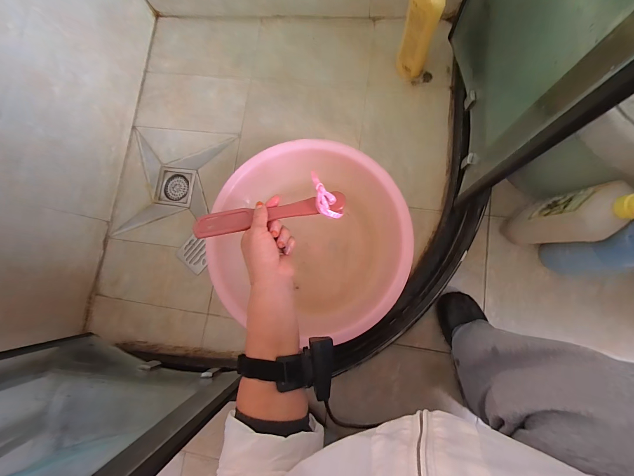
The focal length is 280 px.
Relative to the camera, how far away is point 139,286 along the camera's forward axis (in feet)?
2.197

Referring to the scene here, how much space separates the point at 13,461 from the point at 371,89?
3.314ft

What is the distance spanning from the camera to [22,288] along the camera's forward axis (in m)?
0.561

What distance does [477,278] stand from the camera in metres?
0.591

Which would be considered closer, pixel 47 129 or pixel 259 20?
pixel 47 129

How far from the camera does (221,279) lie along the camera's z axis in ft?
1.760

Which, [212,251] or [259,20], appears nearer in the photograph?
[212,251]

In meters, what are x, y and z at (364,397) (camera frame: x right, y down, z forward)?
(0.099, 0.334, 0.579)

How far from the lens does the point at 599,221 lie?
0.400 meters

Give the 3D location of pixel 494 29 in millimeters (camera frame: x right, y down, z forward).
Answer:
(316, -371, 493)

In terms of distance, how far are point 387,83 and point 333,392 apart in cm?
71.3

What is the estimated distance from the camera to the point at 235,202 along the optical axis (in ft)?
1.802

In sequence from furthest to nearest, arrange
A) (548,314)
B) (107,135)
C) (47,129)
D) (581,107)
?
(107,135)
(548,314)
(47,129)
(581,107)

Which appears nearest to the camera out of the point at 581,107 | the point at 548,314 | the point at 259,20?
the point at 581,107

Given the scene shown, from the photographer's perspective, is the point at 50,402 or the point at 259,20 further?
the point at 259,20

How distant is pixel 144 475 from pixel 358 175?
0.554m

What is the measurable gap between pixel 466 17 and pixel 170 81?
0.677 metres

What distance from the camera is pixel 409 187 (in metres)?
0.631

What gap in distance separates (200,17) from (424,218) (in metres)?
0.756

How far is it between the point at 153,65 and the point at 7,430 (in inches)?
32.48

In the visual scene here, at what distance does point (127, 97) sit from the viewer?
66.2 cm

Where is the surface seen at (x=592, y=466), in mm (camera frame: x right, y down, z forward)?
(195, 162, 196)

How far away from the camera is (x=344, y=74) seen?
2.213ft
